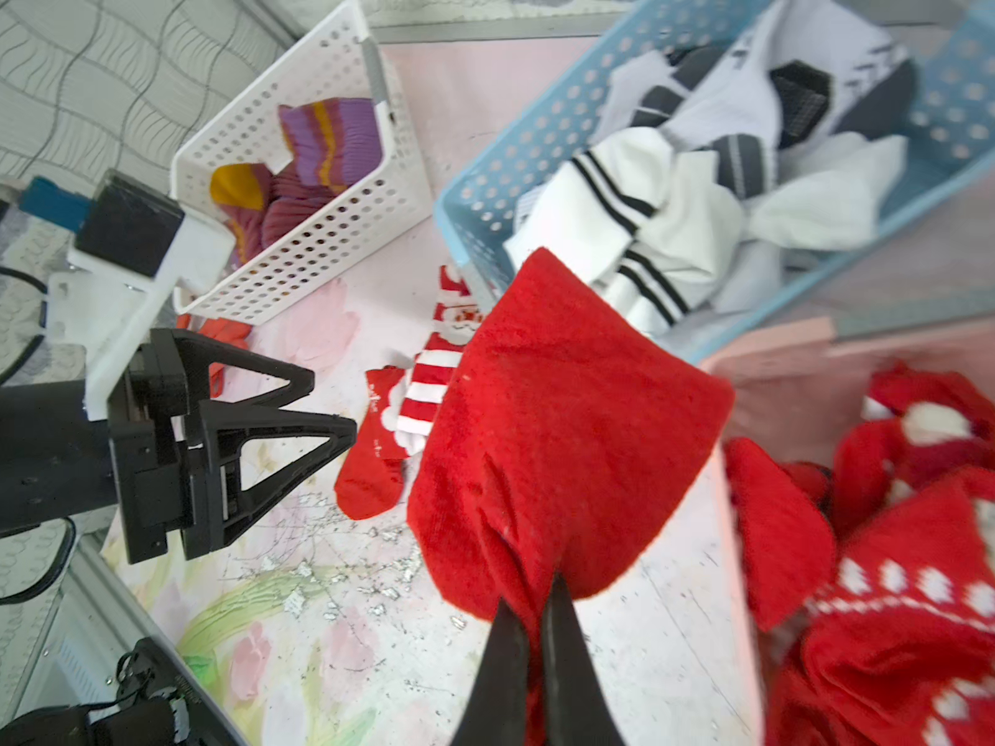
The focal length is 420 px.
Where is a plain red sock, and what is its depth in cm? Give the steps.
Pixel: (569, 420)
Edges: (447, 390), (653, 539)
Size in pixels = √((653 - 447)² + (539 - 390)²) = 254 px
True size ≈ 6.4 cm
Distance from the camera = focal length · true size / size in pixels = 420 · 6.4 / 254 = 10.6 cm
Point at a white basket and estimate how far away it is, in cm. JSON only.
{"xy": [323, 244], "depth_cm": 41.2}
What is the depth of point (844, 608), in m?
0.183
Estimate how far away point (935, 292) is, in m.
0.254
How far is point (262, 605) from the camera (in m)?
0.424
